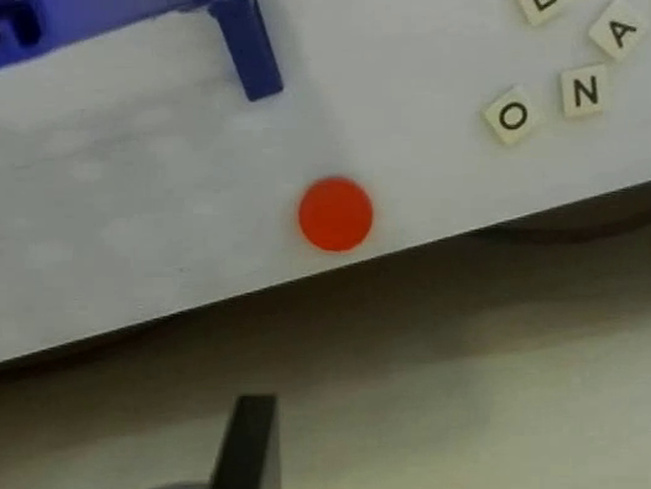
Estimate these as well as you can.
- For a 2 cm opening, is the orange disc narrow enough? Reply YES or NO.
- NO
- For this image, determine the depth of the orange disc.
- 38.8 cm
